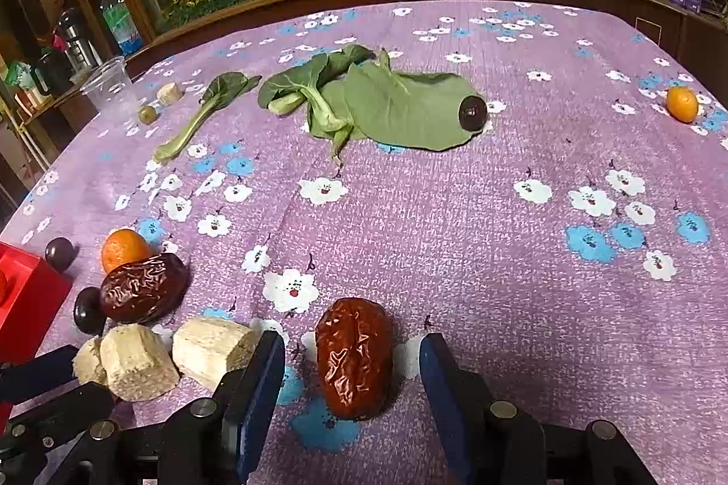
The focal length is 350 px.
Checking: how far is the wrinkled red date at pixel x=355, y=357 from my camera right now? No need to be exact.
Answer: 113 mm.
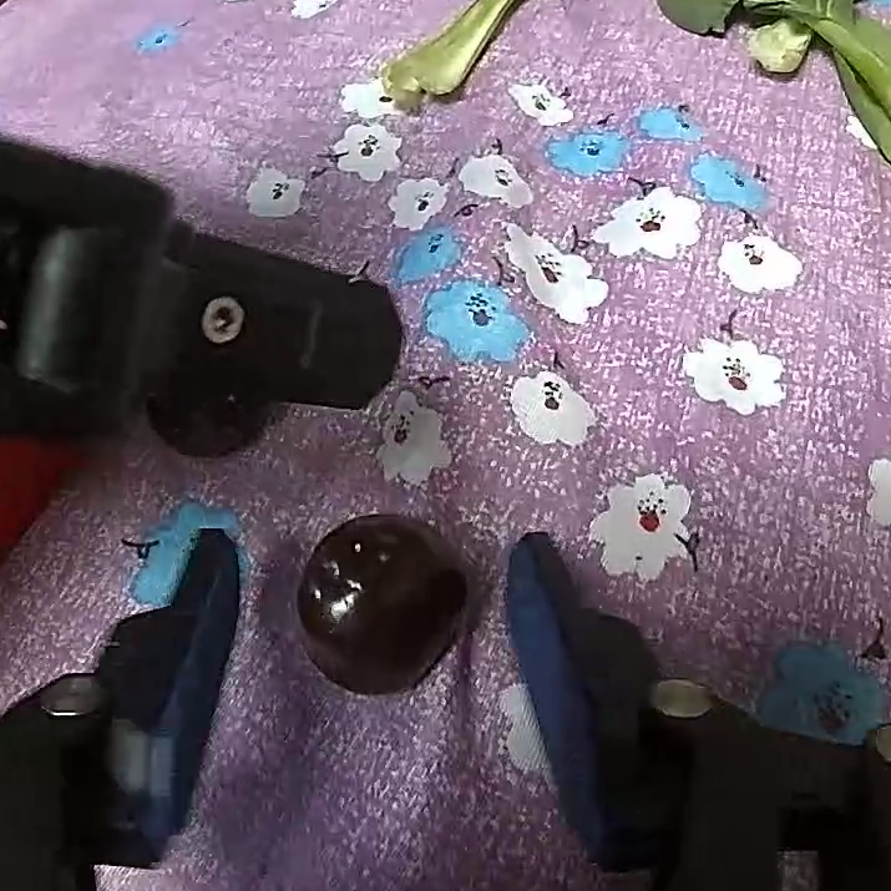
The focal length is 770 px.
Checking: how far is the round dark-purple plum at pixel x=380, y=602 from my camera right now? No need to be exact.
Answer: 108 mm.
